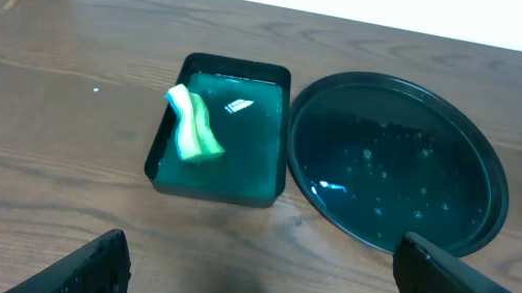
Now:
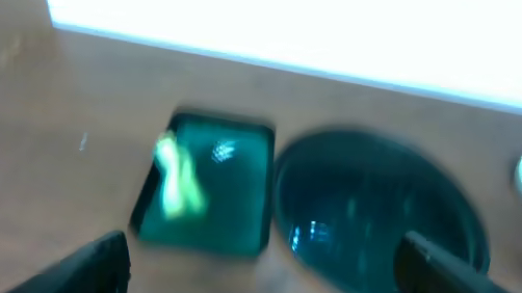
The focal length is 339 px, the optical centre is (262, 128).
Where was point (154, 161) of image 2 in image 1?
[168, 106]
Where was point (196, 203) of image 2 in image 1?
[211, 149]
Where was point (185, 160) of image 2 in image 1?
[199, 106]
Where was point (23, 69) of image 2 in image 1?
[28, 14]
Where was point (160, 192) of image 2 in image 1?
[175, 137]
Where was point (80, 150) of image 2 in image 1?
[92, 96]
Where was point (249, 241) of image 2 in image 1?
[264, 187]
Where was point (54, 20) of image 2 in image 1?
out of view
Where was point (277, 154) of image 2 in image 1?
[292, 100]
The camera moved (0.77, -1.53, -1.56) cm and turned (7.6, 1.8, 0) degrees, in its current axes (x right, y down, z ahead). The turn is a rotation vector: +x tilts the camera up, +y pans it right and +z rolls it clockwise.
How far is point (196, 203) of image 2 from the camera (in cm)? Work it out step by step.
In image 1: (211, 149)
Lens distortion: small
With the camera's turn undone = (211, 149) rotated by (-7.6, -1.8, 0) degrees = (199, 195)
Parallax in y = 195 − 203 = -8 px, too small to triangulate
Estimated depth ≈ 50.4 cm
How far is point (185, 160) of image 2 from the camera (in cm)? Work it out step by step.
In image 1: (199, 106)
Lens distortion: small
With the camera's turn undone = (199, 106) rotated by (-7.6, -1.8, 0) degrees = (188, 151)
Parallax in y = 151 − 160 = -9 px, too small to triangulate
Estimated depth ≈ 52.9 cm
